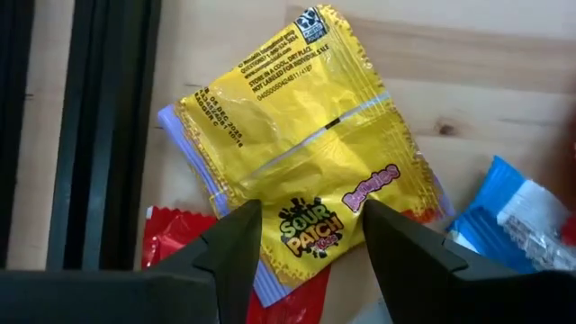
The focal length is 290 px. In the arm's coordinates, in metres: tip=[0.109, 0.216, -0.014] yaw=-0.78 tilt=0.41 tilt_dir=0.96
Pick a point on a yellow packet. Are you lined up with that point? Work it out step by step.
Yellow packet: pixel (301, 171)
Spot straight below the gripper: (316, 215)
Offset right in the image ~ -0.005 m
Offset up in the image ~ 0.016 m
Image right, in the arm's axes = (cos(yaw), sin(yaw)) = (cos(-0.78), sin(-0.78)) = (0.711, -0.703)
Image up, in the arm's axes = (-sin(yaw), cos(yaw)) = (0.703, 0.711)
Move = offset right * image right + offset up * image up = -0.005 * (0.711, -0.703) + 0.016 * (0.703, 0.711) = (0.008, 0.015) m
Goal = tip + move = (0.109, 0.216) + (0.008, 0.015) = (0.117, 0.231) m
Length of the move = sqrt(0.008**2 + 0.015**2) = 0.017 m
Lined up (within 0.02 m)? 0.017 < 0.02, so yes
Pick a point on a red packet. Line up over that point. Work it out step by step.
Red packet: pixel (175, 229)
Spot straight below the gripper: (316, 215)
Offset right in the image ~ -0.052 m
Offset up in the image ~ -0.005 m
Image right, in the arm's axes = (cos(yaw), sin(yaw)) = (cos(-0.78), sin(-0.78)) = (0.711, -0.703)
Image up, in the arm's axes = (-sin(yaw), cos(yaw)) = (0.703, 0.711)
Move = offset right * image right + offset up * image up = -0.052 * (0.711, -0.703) + (-0.005) * (0.703, 0.711) = (-0.040, 0.033) m
Goal = tip + move = (0.109, 0.216) + (-0.040, 0.033) = (0.069, 0.249) m
Length of the move = sqrt((-0.040)**2 + 0.033**2) = 0.052 m
Lined up before moving (within 0.02 m)? 0.052 >= 0.02, so no
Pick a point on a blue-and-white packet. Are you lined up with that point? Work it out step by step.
Blue-and-white packet: pixel (517, 211)
Spot straight below the gripper: (316, 215)
Offset right in the image ~ 0.066 m
Offset up in the image ~ 0.002 m
Image right, in the arm's axes = (cos(yaw), sin(yaw)) = (cos(-0.78), sin(-0.78)) = (0.711, -0.703)
Image up, in the arm's axes = (-sin(yaw), cos(yaw)) = (0.703, 0.711)
Move = offset right * image right + offset up * image up = 0.066 * (0.711, -0.703) + 0.002 * (0.703, 0.711) = (0.048, -0.045) m
Goal = tip + move = (0.109, 0.216) + (0.048, -0.045) = (0.157, 0.171) m
Length of the move = sqrt(0.048**2 + (-0.045)**2) = 0.066 m
Lined up (within 0.02 m)? 0.066 >= 0.02, so no
